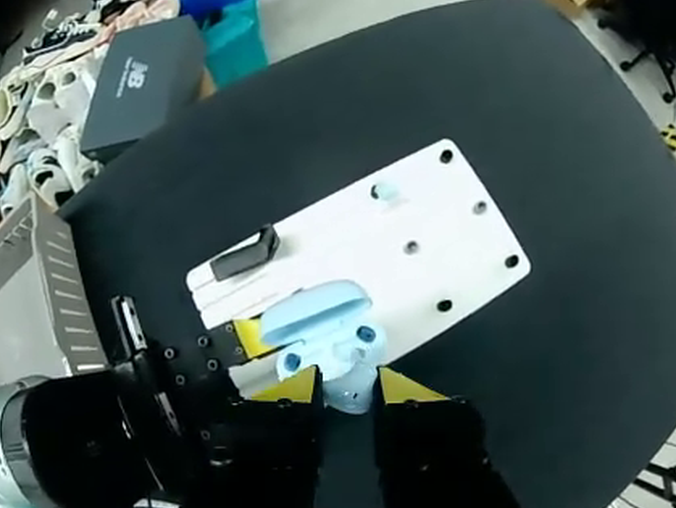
The spot at pixel 95,192 or the spot at pixel 65,155, which one's closer? Use a full sentence.
Between the spot at pixel 65,155 and the spot at pixel 95,192, the one more in the foreground is the spot at pixel 95,192.
Camera-to-spot at pixel 168,254 range? Give it in cm. Use a full sentence.
As far as I can tell, the spot at pixel 168,254 is 32.1 cm from the camera.
I'm wondering how far the spot at pixel 199,154 is from the black table @ 552,158. Give it in cm. Use a full sentence.
The direct distance between the black table @ 552,158 and the spot at pixel 199,154 works out to 39.8 cm.
Work out how far the black table @ 552,158 is from the camera's viewpoint. Give it in cm. Use a full sentence.
The z-distance from the camera to the black table @ 552,158 is 32.2 cm.
How far does the spot at pixel 471,245 lie from the point of view of this shot? Give it in cm. Use a full sentence.
From where the picture was taken, the spot at pixel 471,245 is about 30.0 cm away.
Distance of the spot at pixel 329,108 from the lens? Give it in cm. Answer in a sentence.
The distance between the camera and the spot at pixel 329,108 comes out to 34.3 cm.
Given 300 cm, is the spot at pixel 276,57 nearer the camera than that?
yep
Where along the depth axis is the spot at pixel 199,154, counting from the camera? Give it in cm. Use a full sentence.
Relative to the camera, the spot at pixel 199,154 sits at a depth of 34.1 cm.
